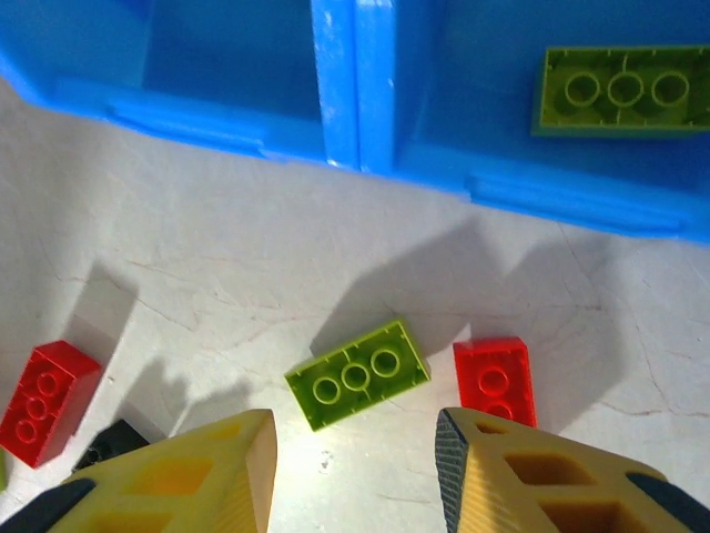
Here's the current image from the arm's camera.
Prompt: Is the lime-green oblong plastic brick at pixel column 357, row 386 inside 8.2 cm of the manipulator's finger tips? Return a boolean.
Response: false

Prompt: how far forward along the gripper's axis is the small red plastic brick at pixel column 494, row 380 relative to the finger tips
Response: around 8.6 cm

Prompt: Robot, is the blue plastic three-compartment bin at pixel column 338, row 100 under 5 cm from your finger tips? Return a boolean.
Response: false

Prompt: Side of the small red plastic brick at pixel column 494, row 380 with respect to the end effector: left or right?
Response: right

